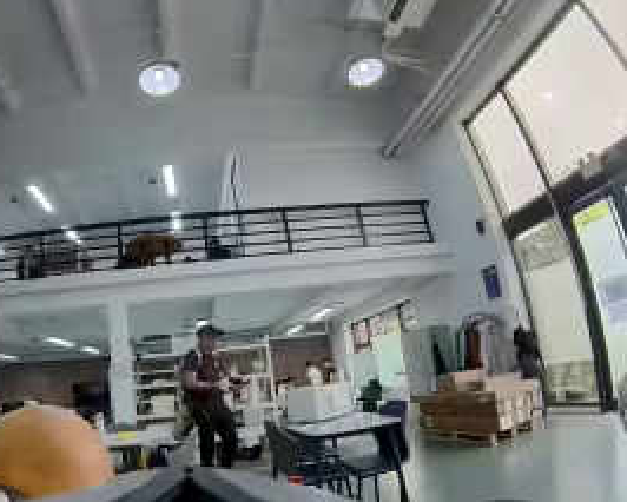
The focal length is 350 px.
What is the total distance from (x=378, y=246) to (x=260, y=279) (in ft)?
6.188

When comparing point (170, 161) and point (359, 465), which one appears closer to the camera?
point (359, 465)

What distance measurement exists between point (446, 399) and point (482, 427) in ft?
1.846

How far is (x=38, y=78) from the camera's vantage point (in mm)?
4225

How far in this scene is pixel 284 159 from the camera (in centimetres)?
604.9

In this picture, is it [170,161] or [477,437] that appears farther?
[170,161]

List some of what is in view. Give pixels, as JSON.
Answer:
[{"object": "food", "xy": [36, 451]}]

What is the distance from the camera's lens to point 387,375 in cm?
710.3

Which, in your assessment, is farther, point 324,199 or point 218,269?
point 324,199

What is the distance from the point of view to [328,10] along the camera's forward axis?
16.005 feet

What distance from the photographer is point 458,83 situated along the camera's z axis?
16.940 ft

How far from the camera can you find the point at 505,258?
196.69 inches

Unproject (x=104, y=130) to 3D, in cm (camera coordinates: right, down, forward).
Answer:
(-324.3, -206.9, 499.5)

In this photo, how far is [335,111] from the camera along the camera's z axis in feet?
21.264

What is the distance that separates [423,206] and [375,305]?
7.564 feet

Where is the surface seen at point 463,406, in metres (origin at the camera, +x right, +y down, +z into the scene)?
(1.768, 1.684, 3.921)

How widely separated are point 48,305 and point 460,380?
5.271 meters

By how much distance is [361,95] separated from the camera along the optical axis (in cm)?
652.4
